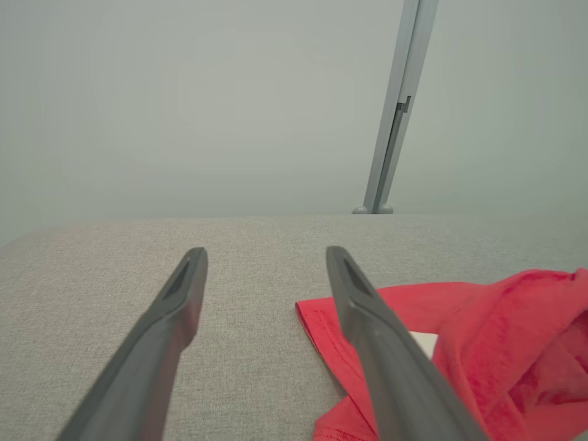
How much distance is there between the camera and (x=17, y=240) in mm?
394

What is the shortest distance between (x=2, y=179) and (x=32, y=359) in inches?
25.44

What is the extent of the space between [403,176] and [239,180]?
0.410 meters

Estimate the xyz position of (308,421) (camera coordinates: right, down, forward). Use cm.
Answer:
(1.0, 13.2, 18.9)

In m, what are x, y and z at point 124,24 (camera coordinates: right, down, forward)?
(-0.309, -0.360, 0.533)

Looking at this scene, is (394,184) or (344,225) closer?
(344,225)

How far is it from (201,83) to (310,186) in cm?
32.9

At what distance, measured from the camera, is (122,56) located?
55.6cm

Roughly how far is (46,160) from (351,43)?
2.268ft

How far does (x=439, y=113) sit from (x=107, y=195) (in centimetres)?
79.0

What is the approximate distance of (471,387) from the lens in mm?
172

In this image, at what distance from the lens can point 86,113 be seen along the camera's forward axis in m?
0.591

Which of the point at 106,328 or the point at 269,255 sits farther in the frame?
the point at 269,255

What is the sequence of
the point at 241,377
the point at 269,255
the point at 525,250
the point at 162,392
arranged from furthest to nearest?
1. the point at 525,250
2. the point at 269,255
3. the point at 241,377
4. the point at 162,392

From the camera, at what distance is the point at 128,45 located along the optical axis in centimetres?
55.0

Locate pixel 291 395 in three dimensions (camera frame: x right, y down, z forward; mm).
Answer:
(-2, 122, 203)

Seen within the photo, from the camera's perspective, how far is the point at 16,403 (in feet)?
0.597

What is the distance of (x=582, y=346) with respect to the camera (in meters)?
0.194

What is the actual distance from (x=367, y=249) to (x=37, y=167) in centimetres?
72.3

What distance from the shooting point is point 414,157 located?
2.483 feet

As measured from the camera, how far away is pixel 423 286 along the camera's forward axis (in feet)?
0.925

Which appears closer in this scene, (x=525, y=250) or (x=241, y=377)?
(x=241, y=377)

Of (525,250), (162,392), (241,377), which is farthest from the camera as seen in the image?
(525,250)
